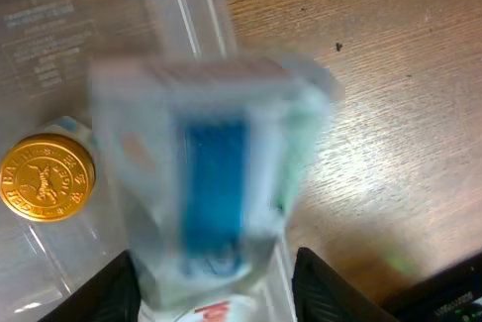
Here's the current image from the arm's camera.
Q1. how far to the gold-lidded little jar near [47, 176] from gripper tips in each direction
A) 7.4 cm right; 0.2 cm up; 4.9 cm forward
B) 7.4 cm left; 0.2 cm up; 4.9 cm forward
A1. B

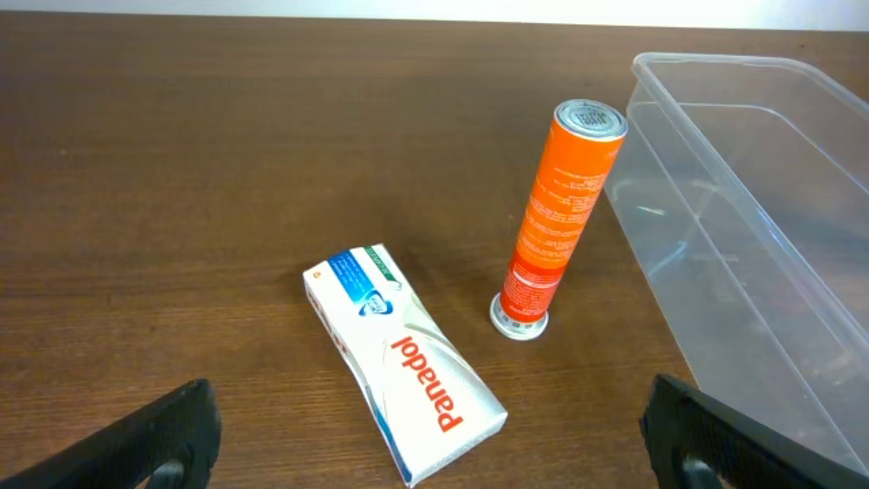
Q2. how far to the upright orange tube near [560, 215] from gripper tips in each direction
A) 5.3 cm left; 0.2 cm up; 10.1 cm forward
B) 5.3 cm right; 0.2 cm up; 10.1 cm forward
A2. B

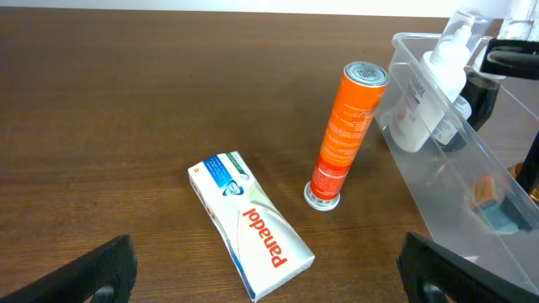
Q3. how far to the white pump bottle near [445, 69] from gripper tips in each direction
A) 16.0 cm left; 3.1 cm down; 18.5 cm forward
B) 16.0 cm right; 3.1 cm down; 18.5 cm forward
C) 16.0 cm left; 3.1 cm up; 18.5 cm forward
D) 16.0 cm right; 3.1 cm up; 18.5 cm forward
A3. D

